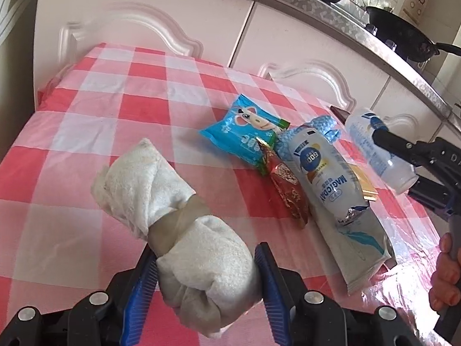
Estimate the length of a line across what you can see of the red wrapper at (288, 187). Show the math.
Real size ≈ 8.5 cm
Edges: (261, 139), (307, 221)
Apparent size = √((307 - 261)² + (221 - 139)²) = 94 px
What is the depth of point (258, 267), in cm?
10.3
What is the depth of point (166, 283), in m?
0.097
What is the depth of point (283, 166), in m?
0.211
